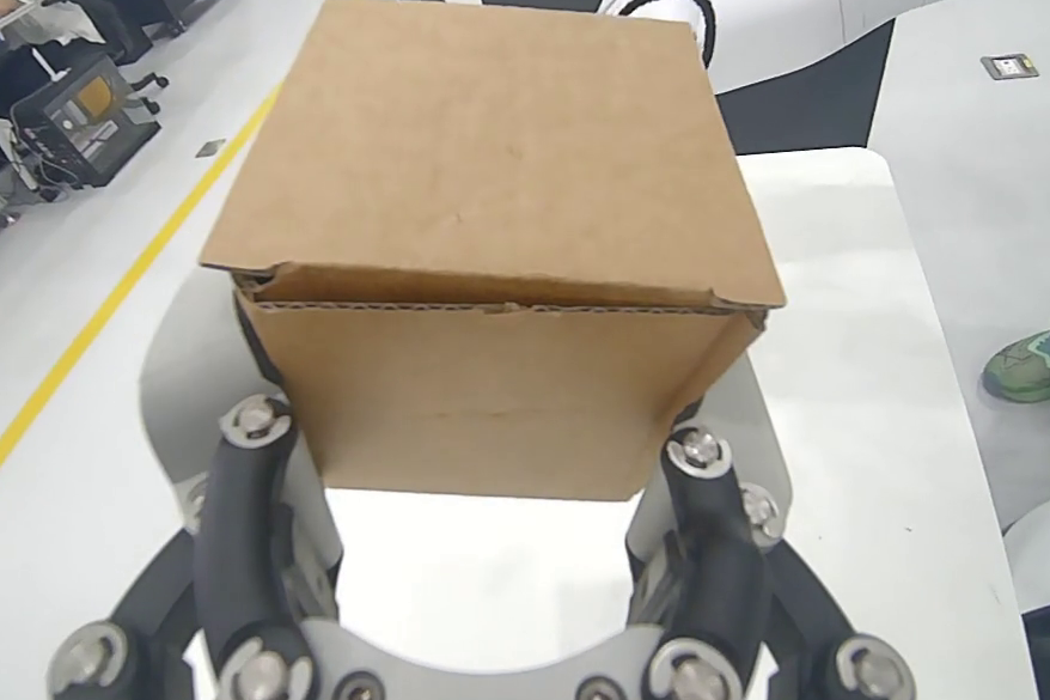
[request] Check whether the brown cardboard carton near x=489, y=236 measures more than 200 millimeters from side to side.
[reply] no
